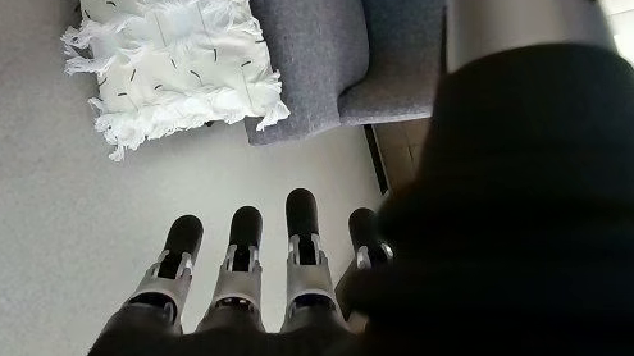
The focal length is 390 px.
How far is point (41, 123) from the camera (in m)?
0.73
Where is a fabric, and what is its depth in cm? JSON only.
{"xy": [179, 59], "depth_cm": 71.1}
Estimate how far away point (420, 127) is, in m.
2.14
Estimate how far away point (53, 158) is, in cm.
73.8
